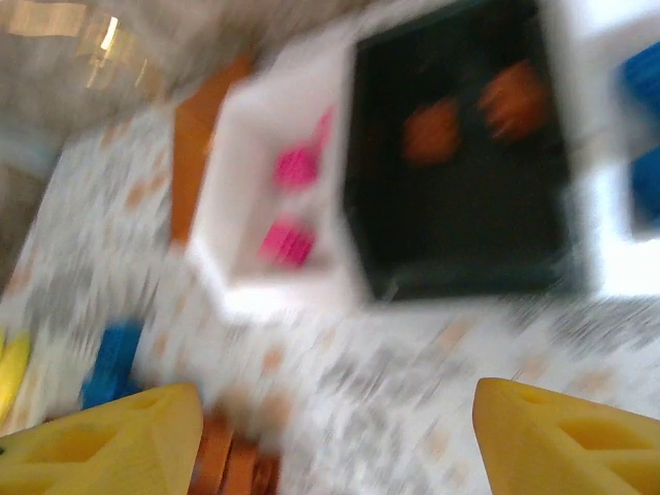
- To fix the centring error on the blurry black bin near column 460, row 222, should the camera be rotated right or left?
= right
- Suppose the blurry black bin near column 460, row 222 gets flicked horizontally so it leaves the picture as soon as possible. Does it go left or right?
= right
